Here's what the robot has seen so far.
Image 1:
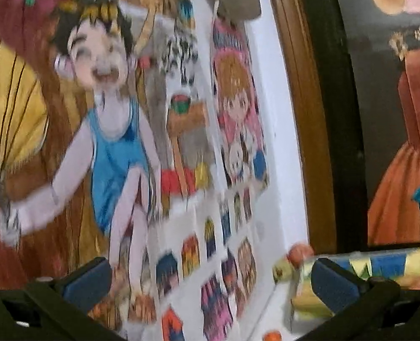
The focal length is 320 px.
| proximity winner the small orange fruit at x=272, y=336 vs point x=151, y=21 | point x=151, y=21 |
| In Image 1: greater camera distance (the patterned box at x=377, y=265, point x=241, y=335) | the patterned box at x=377, y=265 |
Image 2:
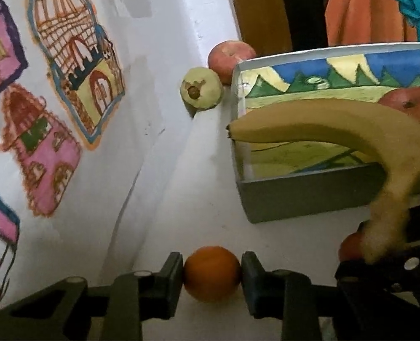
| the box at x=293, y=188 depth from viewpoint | 0.19 m |
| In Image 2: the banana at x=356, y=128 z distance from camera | 0.16 m |
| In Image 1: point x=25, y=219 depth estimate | 0.19 m |
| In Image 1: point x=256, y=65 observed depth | 0.75 m |
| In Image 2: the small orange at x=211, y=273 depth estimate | 0.15 m |
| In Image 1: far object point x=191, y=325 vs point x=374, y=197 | point x=374, y=197 |
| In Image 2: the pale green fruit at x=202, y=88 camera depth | 0.36 m |
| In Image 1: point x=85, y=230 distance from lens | 0.24 m |
